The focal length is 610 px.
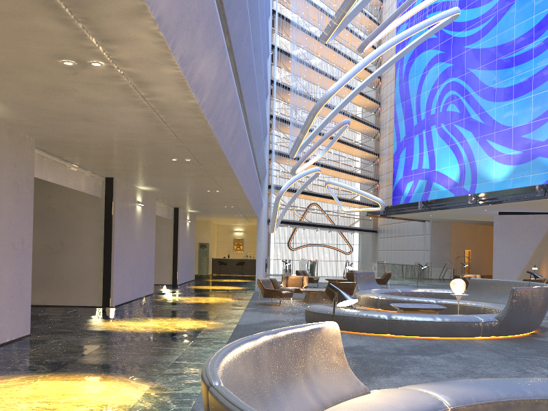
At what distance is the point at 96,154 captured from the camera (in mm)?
12513

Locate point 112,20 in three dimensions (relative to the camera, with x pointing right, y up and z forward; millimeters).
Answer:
(-1345, 1536, 5263)

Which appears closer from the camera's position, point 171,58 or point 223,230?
point 171,58

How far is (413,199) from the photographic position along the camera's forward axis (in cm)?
3937

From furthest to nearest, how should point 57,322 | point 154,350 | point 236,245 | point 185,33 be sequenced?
point 236,245
point 57,322
point 154,350
point 185,33

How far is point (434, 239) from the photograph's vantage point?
46.5 meters

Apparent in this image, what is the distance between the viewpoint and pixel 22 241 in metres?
10.4

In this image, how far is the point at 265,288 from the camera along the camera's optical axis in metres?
17.6

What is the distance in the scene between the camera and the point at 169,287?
2493cm

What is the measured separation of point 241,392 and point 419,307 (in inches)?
419

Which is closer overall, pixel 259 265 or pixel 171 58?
pixel 171 58

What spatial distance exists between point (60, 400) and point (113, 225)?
10426 millimetres

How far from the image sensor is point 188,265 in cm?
2981

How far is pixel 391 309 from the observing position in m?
16.2

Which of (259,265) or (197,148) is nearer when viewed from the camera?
(197,148)

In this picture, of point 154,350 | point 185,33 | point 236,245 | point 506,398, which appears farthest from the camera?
point 236,245

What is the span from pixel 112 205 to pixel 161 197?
20.7 ft

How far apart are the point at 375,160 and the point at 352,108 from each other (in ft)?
22.3

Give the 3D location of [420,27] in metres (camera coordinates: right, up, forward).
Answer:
(6.23, 7.57, 26.29)

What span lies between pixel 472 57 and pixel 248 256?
20.0 meters

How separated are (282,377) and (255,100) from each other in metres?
16.9

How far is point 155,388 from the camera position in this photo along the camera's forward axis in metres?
6.76

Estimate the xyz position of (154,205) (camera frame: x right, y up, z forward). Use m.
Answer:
(-4.17, -0.01, 21.47)
